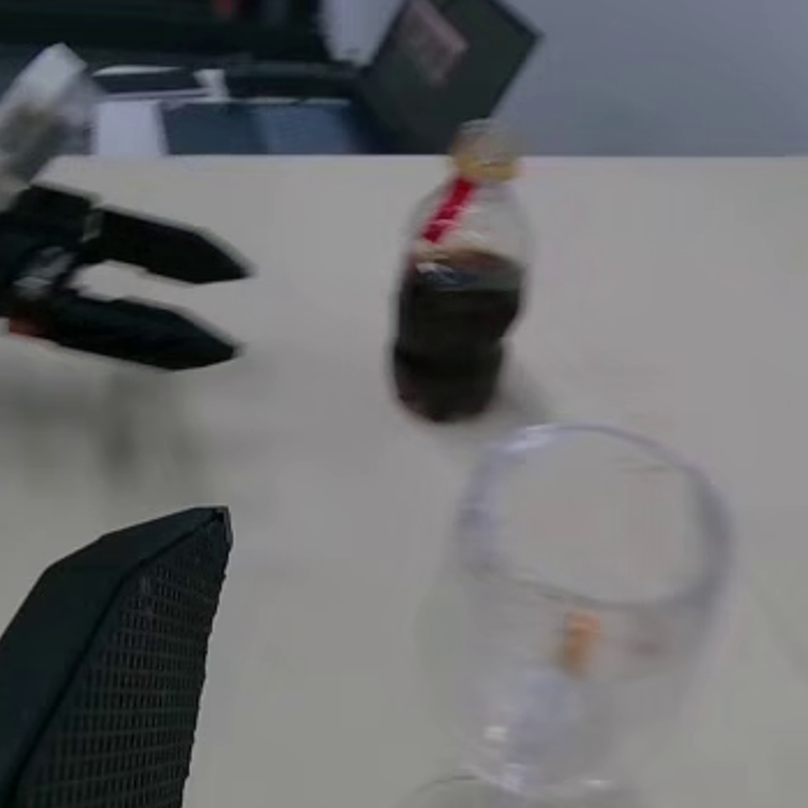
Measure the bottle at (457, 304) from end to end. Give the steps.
Actual size ~ 14.7 cm
Endpoints: (433, 418), (496, 132)
Apparent size = sqrt((496 - 433)**2 + (418 - 132)**2) = 293 px
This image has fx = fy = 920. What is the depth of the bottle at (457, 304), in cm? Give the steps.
Distance from the camera = focal length * actual size / apparent size = 920 * 14.7 / 293 = 46.2 cm
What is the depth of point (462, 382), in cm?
46.9
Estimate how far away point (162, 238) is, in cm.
42.2
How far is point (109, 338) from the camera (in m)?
0.37
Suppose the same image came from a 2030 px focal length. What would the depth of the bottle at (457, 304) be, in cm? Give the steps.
Distance from the camera = focal length * actual size / apparent size = 2030 * 14.7 / 293 = 101.8 cm
